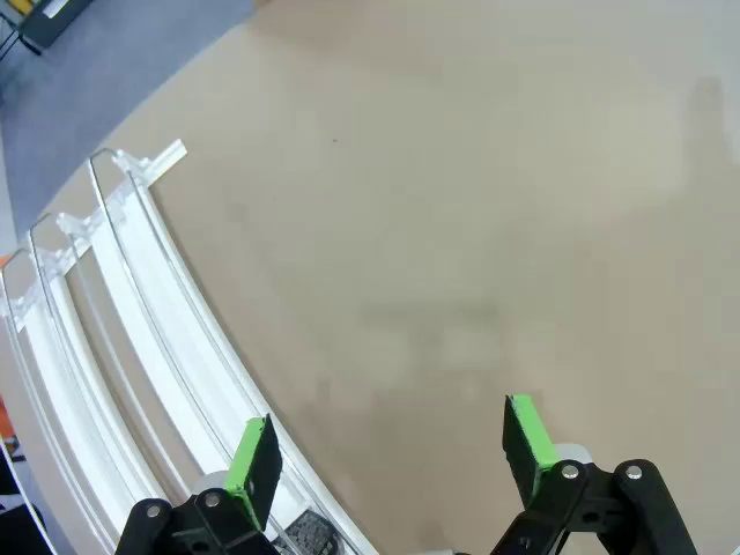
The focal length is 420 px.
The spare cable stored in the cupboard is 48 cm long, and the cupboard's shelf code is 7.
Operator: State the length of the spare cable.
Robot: 48 cm
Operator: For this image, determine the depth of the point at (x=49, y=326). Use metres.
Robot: about 0.281 meters
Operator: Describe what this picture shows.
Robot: A wide-angle view past two black gripper fingers with green pads shows a tan surface with a white rack with wire rails on its left side.
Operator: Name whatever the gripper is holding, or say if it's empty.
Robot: nothing, it's empty
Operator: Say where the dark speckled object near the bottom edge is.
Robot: in the white rack
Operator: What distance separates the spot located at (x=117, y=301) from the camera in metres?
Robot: about 0.267 meters
